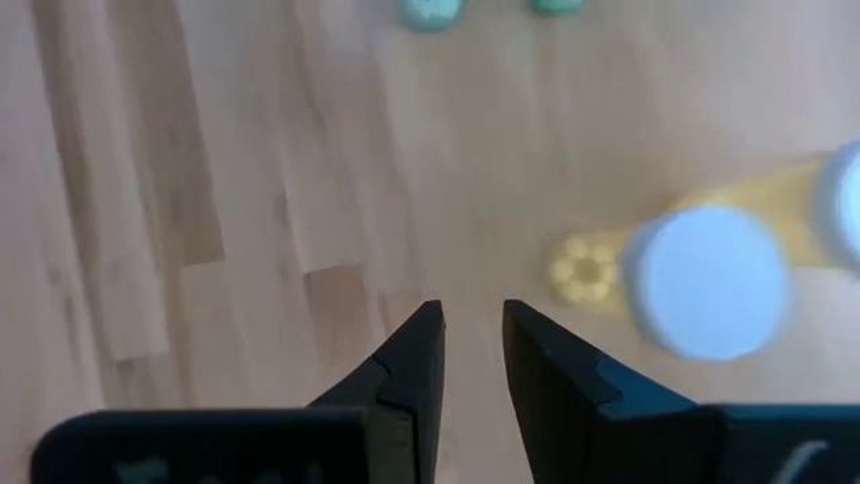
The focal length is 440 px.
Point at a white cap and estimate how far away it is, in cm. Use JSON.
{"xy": [706, 262], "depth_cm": 13.8}
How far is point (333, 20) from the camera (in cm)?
28.0
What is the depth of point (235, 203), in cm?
27.3
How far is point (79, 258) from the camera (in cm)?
26.6
